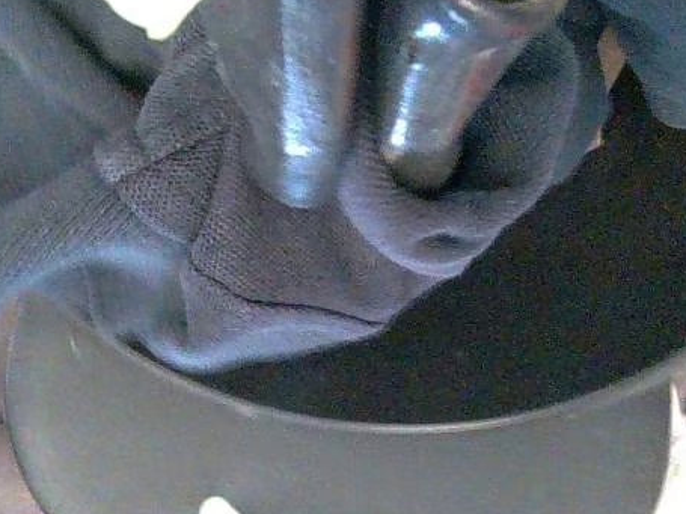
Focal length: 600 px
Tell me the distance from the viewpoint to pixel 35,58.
Estimated at 11.8 centimeters.

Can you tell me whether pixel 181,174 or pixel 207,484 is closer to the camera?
Pixel 181,174 is closer to the camera.

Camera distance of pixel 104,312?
12.4 centimeters or so.

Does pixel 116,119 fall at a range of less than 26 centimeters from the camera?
yep

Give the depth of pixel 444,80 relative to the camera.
Roughly 6.3 centimeters from the viewpoint.

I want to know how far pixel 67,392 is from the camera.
Roughly 35.2 centimeters.

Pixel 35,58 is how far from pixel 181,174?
approx 5.1 centimeters

